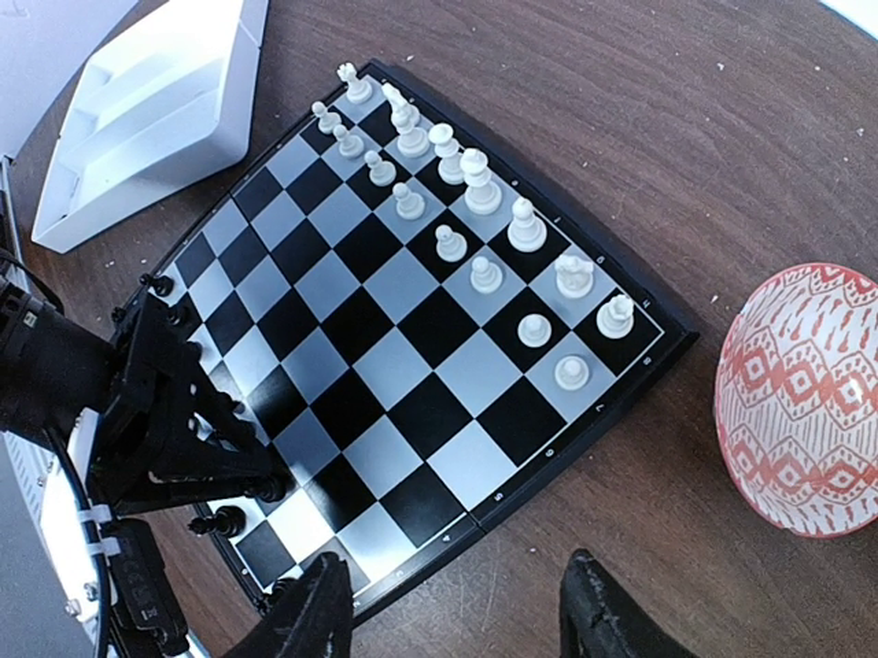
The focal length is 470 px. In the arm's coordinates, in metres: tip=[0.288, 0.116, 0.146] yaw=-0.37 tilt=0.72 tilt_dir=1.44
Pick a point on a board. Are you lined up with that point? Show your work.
Board: at (391, 383)
Going straight down, the gripper lands at: (508, 511)
Offset right in the image ≈ -0.056 m
Offset up in the image ≈ 0.064 m
Image right, in the arm's axes = (cos(yaw), sin(yaw)) = (cos(-0.37), sin(-0.37)) = (0.932, -0.362)
Image up, in the arm's axes = (-sin(yaw), cos(yaw)) = (0.362, 0.932)
Move = offset right × image right + offset up × image up = -0.056 × (0.932, -0.362) + 0.064 × (0.362, 0.932) = (-0.029, 0.080) m
Goal = tip + move = (0.288, 0.116) + (-0.029, 0.080) = (0.259, 0.196) m
Distance to move = √((-0.029)² + 0.080²) = 0.085 m
Lined up (within 0.02 m)? 0.085 ≥ 0.02, so no
